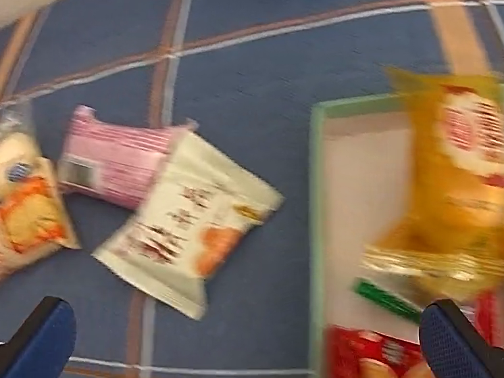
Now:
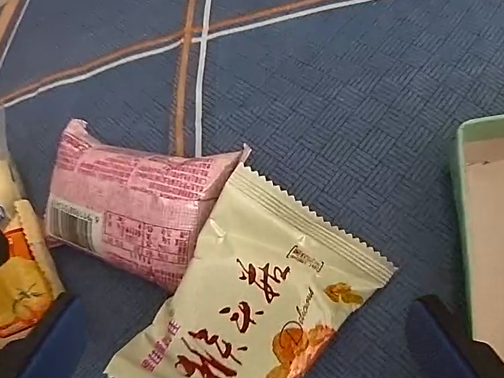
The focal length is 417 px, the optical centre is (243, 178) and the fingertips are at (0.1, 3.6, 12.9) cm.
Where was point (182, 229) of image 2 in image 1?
[151, 169]
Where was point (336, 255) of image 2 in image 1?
[244, 188]
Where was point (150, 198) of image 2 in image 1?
[131, 150]
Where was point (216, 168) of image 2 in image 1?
[174, 134]
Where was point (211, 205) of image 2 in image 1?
[169, 156]
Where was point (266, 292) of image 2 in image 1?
[199, 206]
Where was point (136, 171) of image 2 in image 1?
[123, 135]
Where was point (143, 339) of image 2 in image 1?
[120, 236]
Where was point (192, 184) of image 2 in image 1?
[158, 142]
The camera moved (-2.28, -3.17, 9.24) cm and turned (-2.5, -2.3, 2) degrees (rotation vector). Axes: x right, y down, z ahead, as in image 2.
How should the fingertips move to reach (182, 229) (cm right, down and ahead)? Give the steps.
Same point in image 1: (151, 169)
Lens distortion: small
With the camera's turn undone = (151, 169) rotated by (2.5, 2.3, -2) degrees = (168, 154)
Disparity in y = 154 - 229 = -75 px
Pixels from centre = 154 - 178 = -24 px
Depth = (focal length * move down - pixels from centre * move ahead) / disparity = (417 * (-3.17) - (-24) * 9.24) / (-75) = (-1321.89 - (-221.76)) / (-75) = -1100.13 / (-75) = 14.7 cm
Right of the camera = (x - centre x) * depth / focal length = (182 - 243) * 14.7 / 417 = -2.2 cm
Down from the camera = (y - centre y) * depth / focal length = (229 - 178) * 14.7 / 417 = 1.8 cm
From the fingertips = (right, down, depth) - fingertips = (-2.2, 1.8, 14.7) - (0.1, 3.6, 12.9) = (-2.3, -1.8, 1.8) cm
Between the fingers? no
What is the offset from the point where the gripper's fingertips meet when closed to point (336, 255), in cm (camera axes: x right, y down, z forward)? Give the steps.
Same point in image 1: (244, 188)
Lens distortion: small
With the camera's turn undone = (244, 188) rotated by (2.5, 2.3, -2) degrees = (261, 169)
Disparity in y = 169 - 255 = -86 px
Pixels from centre = 169 - 178 = -9 px
Depth = (focal length * move down - pixels from centre * move ahead) / disparity = (417 * (-3.17) - (-9) * 9.24) / (-86) = (-1321.89 - (-83.16)) / (-86) = -1238.73 / (-86) = 14.4 cm
Right of the camera ~ 3.3 cm
Down from the camera ~ 2.8 cm
From the fingertips = (right, down, depth) - fingertips = (3.3, 2.8, 14.4) - (0.1, 3.6, 12.9) = (3.2, -0.8, 1.5) cm
Between the fingers? no
